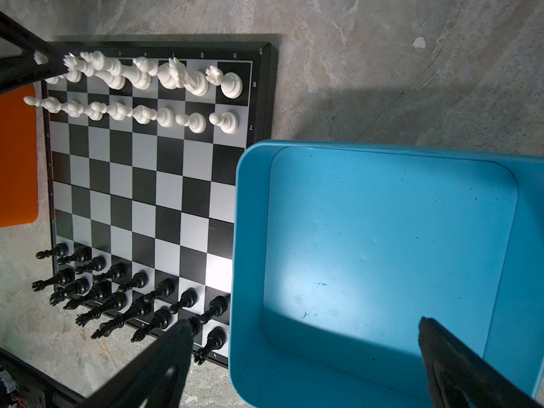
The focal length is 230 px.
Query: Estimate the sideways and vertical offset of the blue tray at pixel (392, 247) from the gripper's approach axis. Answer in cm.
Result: right 7.2; down 2.6
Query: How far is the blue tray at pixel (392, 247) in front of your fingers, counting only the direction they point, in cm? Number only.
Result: 8.5
